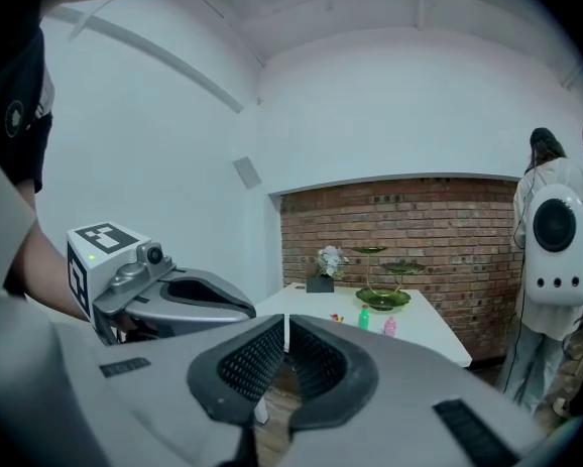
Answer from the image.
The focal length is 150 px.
Prompt: How far do you reckon the green bottle near (364,320) is from the point near (383,296), in centimetres?
Response: 24.8

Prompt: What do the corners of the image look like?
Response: dark, from the wide-angle lens

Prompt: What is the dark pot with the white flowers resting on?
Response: a white table

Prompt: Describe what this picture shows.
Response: A wide-angle view over gripper jaws shows a white table with flowers, a green tiered dish and small colourful items in front of a brick wall, with a person standing at the right and another gripper at the left.

